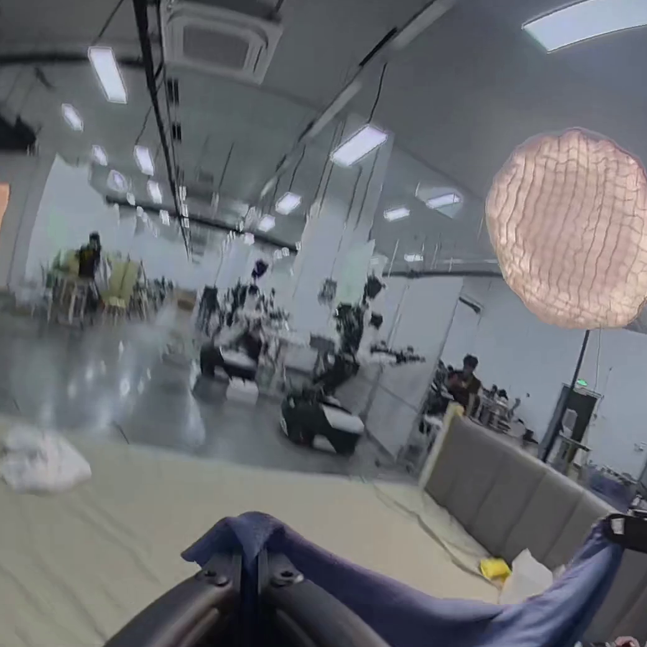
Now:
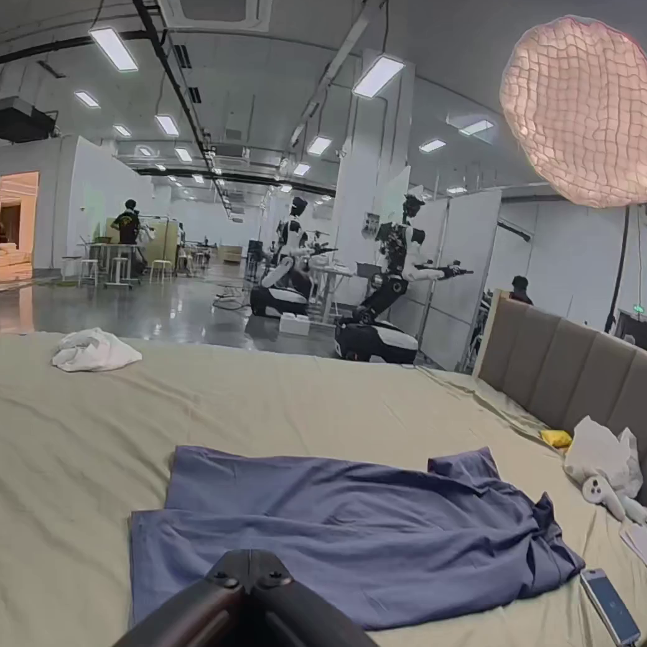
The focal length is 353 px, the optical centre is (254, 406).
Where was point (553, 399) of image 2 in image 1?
[496, 524]
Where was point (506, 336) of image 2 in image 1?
[457, 457]
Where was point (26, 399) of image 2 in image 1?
out of view
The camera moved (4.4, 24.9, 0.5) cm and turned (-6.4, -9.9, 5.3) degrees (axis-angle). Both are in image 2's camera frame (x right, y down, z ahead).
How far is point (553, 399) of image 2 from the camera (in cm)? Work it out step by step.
Match in image 1: (496, 524)
Lens distortion: too large to triangulate
Depth by eye ≈ 87.2 cm
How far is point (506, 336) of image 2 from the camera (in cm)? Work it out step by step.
Match in image 1: (457, 457)
Lens distortion: too large to triangulate
Depth by eye ≈ 110.3 cm
